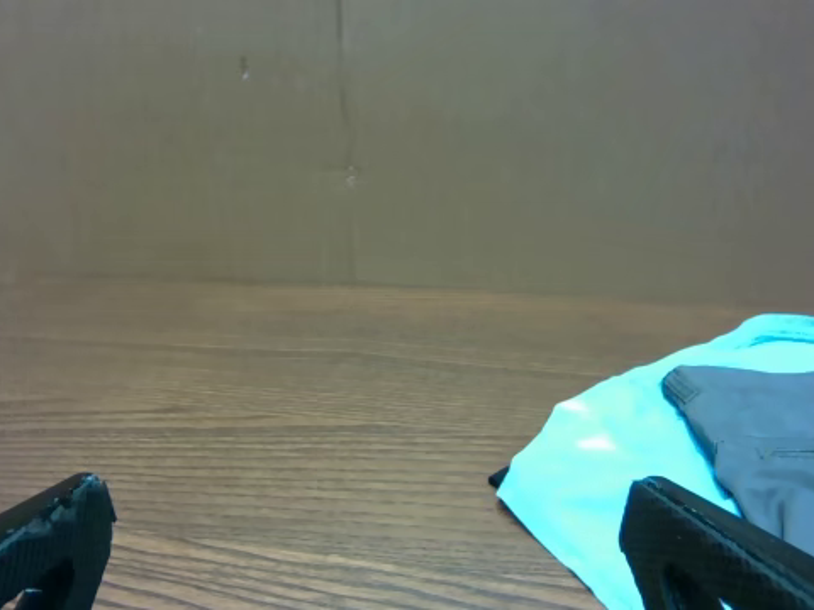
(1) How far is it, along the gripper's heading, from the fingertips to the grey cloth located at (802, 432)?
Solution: 21.0 centimeters
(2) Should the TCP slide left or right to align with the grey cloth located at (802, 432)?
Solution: right
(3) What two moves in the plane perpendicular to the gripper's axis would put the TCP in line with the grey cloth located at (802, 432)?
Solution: right by 27.5 centimeters, then down by 14.7 centimeters
